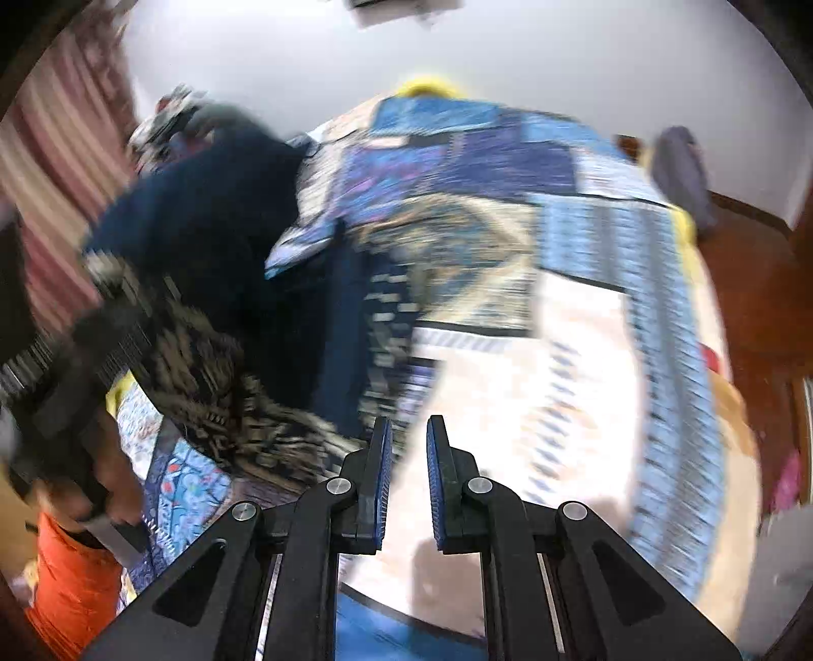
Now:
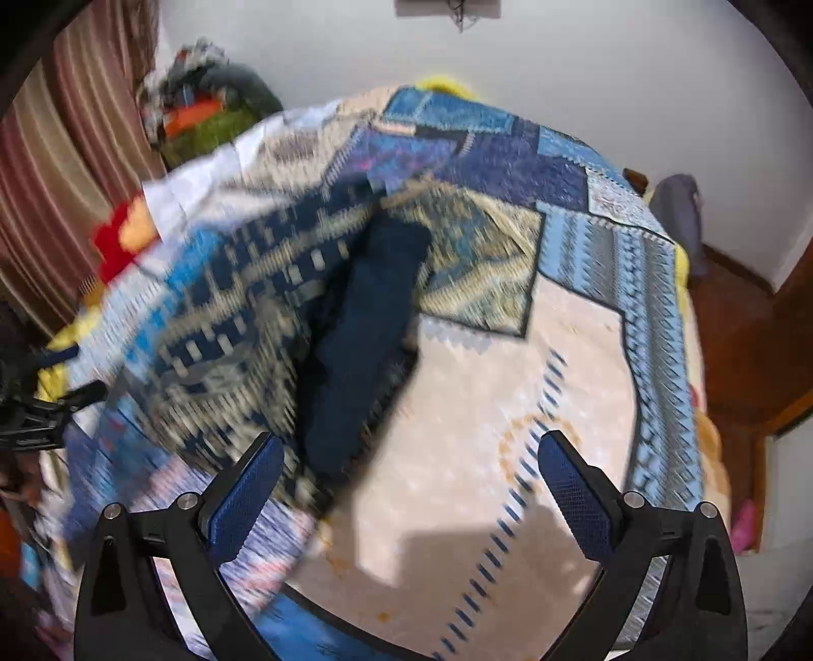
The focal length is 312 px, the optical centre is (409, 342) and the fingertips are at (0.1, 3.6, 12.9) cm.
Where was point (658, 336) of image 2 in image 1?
[665, 308]
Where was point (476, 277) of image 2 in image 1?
[479, 283]
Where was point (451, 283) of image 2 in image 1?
[456, 292]
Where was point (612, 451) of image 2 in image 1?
[624, 431]
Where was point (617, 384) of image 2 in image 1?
[625, 364]
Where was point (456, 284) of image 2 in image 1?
[461, 293]
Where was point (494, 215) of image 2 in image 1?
[489, 216]
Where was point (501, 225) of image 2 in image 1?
[496, 225]
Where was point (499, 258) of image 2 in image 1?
[498, 259]
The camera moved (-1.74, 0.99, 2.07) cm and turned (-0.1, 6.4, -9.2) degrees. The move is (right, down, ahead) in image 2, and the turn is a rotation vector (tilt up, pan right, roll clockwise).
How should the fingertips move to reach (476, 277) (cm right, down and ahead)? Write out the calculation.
Match in image 1: (479, 283)
Lens distortion: small
With the camera's turn undone = (479, 283) rotated by (0.1, -6.4, 9.2) degrees = (452, 293)
Shift in x = 452 - 476 = -24 px
Pixels from centre = 452 - 409 = 43 px
Depth = (focal length * move right - pixels from centre * move ahead) / shift = (312 * (-1.74) - 43 * 2.07) / (-24) = (-542.88 - 89.01) / (-24) = -631.89 / (-24) = 26.3 cm
Right of the camera ~ 5.8 cm
Down from the camera ~ -5.6 cm
From the fingertips = (right, down, depth) - fingertips = (5.8, -5.6, 26.3) - (0.1, 3.6, 12.9) = (5.7, -9.2, 13.4) cm
Is that point where the fingertips would close? no
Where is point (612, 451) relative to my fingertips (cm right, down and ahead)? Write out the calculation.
Match in image 1: (624, 431)
Lens distortion: significant, but it mostly cancels in the depth
With the camera's turn undone = (624, 431) rotated by (0.1, -6.4, 9.2) degrees = (561, 453)
Shift in x = 561 - 612 = -51 px
Pixels from centre = 561 - 409 = 152 px
Depth = (focal length * move right - pixels from centre * move ahead) / shift = (312 * (-1.74) - 152 * 2.07) / (-51) = (-542.88 - 314.64) / (-51) = -857.52 / (-51) = 16.8 cm
Right of the camera ~ 13.6 cm
Down from the camera ~ 7.3 cm
From the fingertips = (right, down, depth) - fingertips = (13.6, 7.3, 16.8) - (0.1, 3.6, 12.9) = (13.5, 3.7, 3.9) cm
Is that point where the fingertips would close? no
